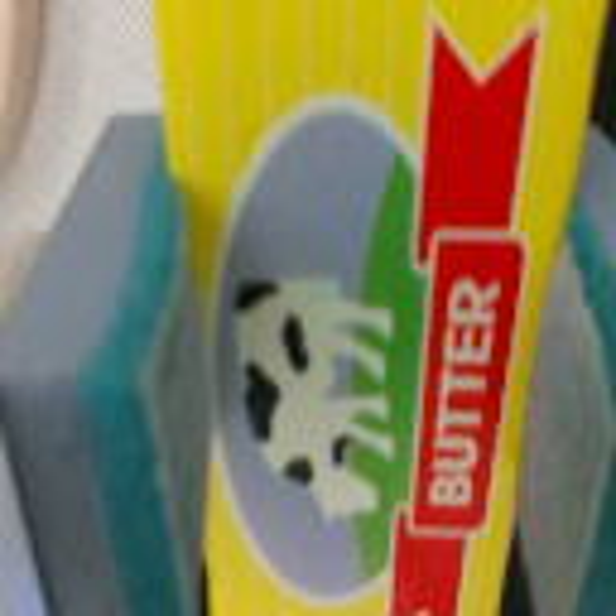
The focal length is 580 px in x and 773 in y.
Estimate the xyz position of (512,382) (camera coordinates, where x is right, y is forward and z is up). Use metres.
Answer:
(0.026, 0.076, -0.007)

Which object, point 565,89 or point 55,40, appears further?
point 55,40

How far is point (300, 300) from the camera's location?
0.072 metres

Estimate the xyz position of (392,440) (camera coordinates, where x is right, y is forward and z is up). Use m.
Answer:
(0.011, 0.079, -0.013)

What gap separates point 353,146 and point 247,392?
2.8 cm

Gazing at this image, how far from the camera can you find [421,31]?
0.198ft

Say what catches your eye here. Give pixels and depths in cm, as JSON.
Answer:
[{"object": "butter block", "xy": [363, 339], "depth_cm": 7.4}]

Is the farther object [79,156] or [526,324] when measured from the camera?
[79,156]

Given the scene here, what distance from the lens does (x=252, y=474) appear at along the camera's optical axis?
82 millimetres

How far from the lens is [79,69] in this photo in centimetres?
16.2

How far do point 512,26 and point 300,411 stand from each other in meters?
0.042

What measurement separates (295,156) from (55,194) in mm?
127

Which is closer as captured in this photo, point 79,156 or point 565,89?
point 565,89

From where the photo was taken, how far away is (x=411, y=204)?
0.221 feet

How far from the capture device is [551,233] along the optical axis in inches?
2.69

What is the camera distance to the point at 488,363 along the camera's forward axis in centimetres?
7.5

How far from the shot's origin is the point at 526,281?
0.071 m
